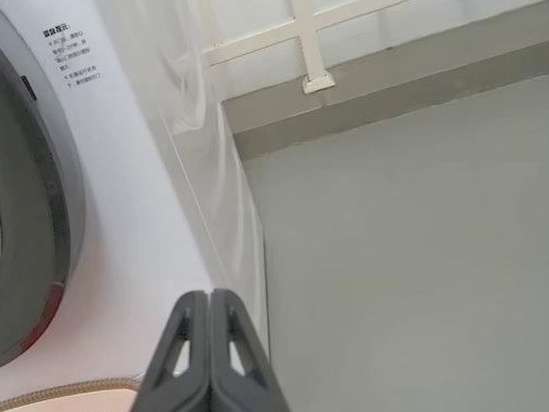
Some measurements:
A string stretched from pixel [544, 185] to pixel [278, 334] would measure 51.6 centimetres.
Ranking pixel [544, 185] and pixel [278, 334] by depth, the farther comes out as pixel [544, 185].
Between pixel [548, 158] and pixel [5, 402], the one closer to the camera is pixel [5, 402].
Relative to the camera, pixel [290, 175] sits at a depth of 125.5 centimetres.
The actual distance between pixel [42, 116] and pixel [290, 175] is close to 88.0 centimetres.
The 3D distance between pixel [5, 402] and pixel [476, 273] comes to 66.4 centimetres.
